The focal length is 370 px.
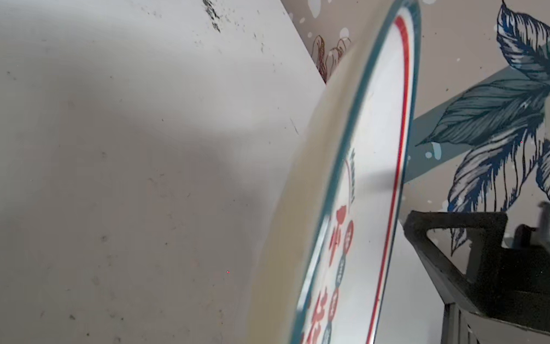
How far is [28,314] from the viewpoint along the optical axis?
0.141 meters

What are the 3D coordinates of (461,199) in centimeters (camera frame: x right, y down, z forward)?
(30.5, 4.4, 65.8)

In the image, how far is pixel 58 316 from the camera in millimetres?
150

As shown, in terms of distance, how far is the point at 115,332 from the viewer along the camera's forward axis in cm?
16.8

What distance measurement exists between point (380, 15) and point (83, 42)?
0.216 meters

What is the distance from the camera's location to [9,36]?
0.192m

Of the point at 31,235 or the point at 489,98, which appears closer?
the point at 31,235

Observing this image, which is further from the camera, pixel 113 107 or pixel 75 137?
pixel 113 107

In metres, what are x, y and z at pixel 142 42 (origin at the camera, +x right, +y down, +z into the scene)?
(-0.109, -0.098, 0.291)

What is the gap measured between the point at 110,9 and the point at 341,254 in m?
0.242

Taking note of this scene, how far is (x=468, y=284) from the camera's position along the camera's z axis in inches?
10.01

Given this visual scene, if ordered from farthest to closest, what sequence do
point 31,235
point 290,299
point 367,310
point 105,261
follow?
point 367,310 > point 105,261 > point 31,235 > point 290,299

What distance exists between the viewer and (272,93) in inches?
18.05

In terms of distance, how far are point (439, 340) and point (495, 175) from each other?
0.262 meters

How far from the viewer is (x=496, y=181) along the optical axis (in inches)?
24.92

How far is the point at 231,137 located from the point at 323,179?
0.890ft

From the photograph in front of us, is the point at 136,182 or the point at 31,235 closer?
the point at 31,235

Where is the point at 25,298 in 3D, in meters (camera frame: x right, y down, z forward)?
(-0.105, 0.050, 0.142)

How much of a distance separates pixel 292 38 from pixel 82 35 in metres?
0.444

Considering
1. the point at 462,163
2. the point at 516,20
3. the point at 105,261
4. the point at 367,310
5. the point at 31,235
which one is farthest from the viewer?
the point at 462,163

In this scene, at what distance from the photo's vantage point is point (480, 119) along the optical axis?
0.630 metres

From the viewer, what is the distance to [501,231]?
0.266 metres

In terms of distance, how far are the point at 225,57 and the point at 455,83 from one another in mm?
417
